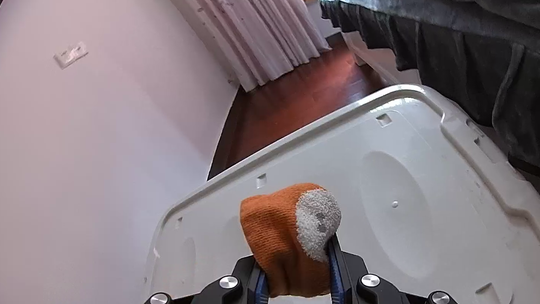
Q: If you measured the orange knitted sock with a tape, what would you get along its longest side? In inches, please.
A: About 2 inches.
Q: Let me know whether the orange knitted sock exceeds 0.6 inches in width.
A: Yes.
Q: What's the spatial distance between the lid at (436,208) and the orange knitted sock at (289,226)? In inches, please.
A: About 8 inches.
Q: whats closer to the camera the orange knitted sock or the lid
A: The orange knitted sock.
